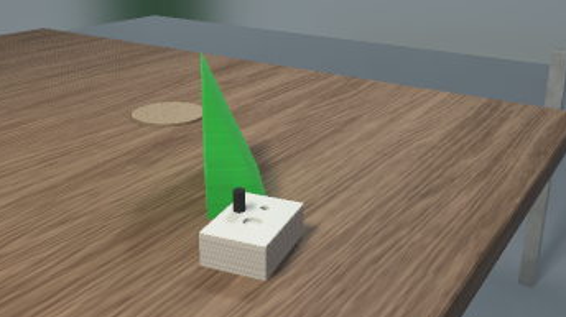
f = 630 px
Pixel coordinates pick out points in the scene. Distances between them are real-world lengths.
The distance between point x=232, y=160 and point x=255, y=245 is 0.097 m.
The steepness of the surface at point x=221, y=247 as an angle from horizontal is 89°.
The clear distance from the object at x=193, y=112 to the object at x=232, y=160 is 0.135 m.
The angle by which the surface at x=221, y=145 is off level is 90°.
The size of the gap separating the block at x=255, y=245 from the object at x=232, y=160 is 0.009 m.
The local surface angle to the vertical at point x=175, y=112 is 90°.
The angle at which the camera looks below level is 21°.
